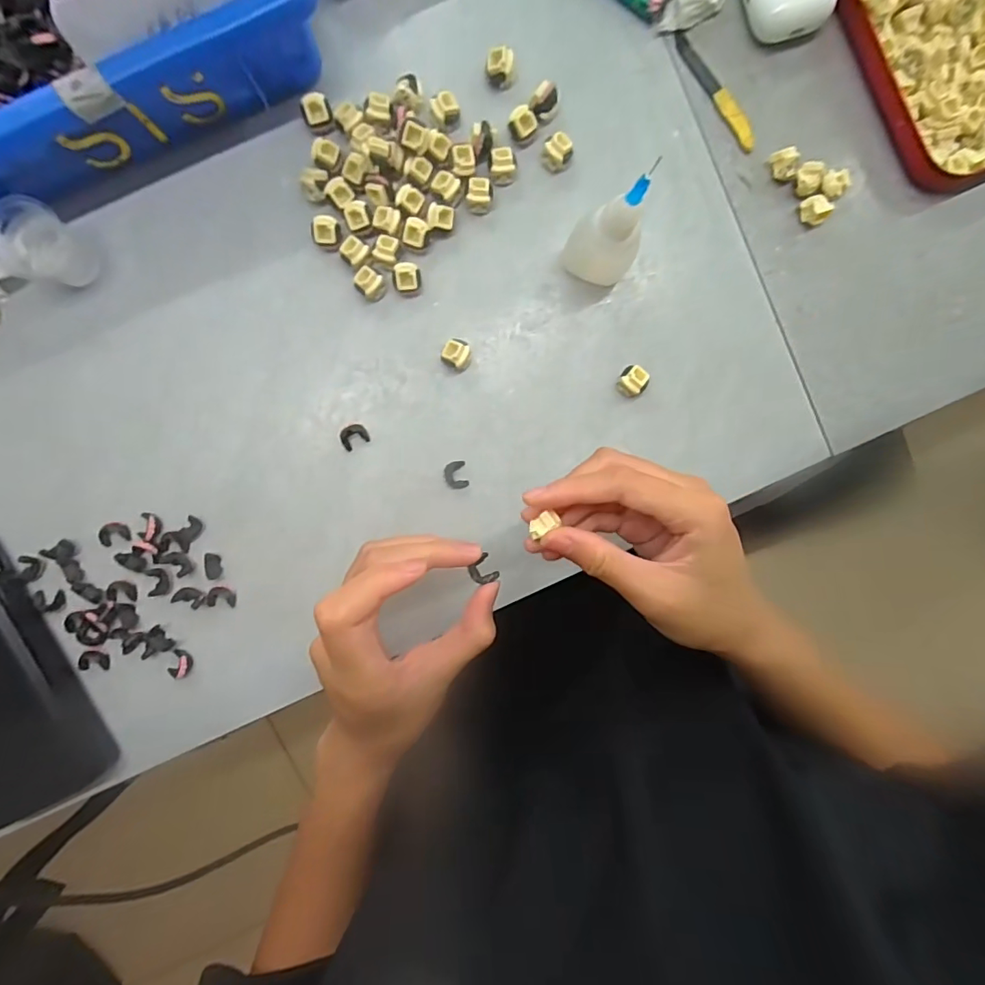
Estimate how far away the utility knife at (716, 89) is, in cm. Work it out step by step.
Edge pixels: (677, 32), (753, 148)
Real span across the line of sight ~ 8.1 cm
Span in pixels = sqrt((753 - 677)**2 + (148 - 32)**2) = 139 px
Focal length ~ 500 px
Depth = focal length * real span / span in pixels = 500 * 8.1 / 139 = 29.1 cm
